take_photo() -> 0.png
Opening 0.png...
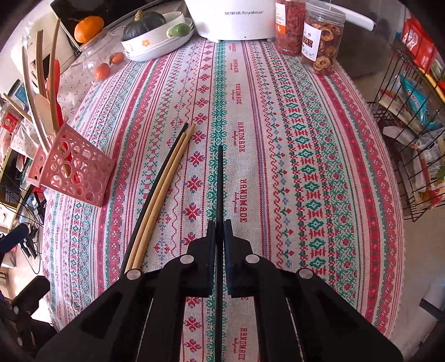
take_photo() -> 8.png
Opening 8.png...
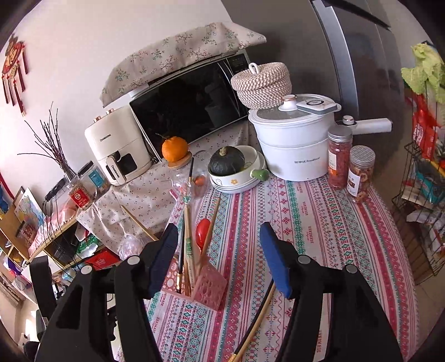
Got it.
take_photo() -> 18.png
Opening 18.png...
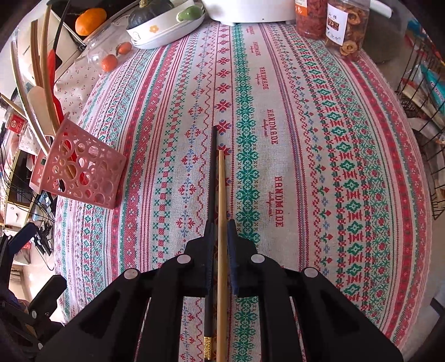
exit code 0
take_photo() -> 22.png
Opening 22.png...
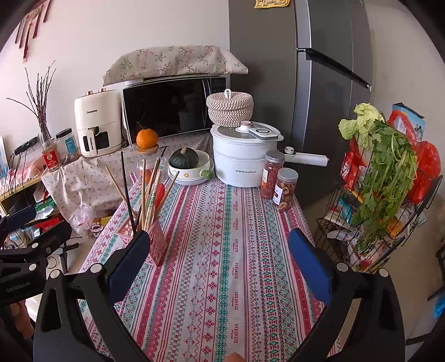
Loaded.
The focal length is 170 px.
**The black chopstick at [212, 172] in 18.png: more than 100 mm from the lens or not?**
yes

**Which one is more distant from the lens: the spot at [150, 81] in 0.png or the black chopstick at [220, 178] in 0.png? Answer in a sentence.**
Out of the spot at [150, 81] in 0.png and the black chopstick at [220, 178] in 0.png, the one further from the camera is the spot at [150, 81] in 0.png.

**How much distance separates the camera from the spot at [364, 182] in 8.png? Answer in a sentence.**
The spot at [364, 182] in 8.png sits 255 mm from the camera.

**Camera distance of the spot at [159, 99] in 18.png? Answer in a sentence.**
From the lens, the spot at [159, 99] in 18.png is about 202 mm away.

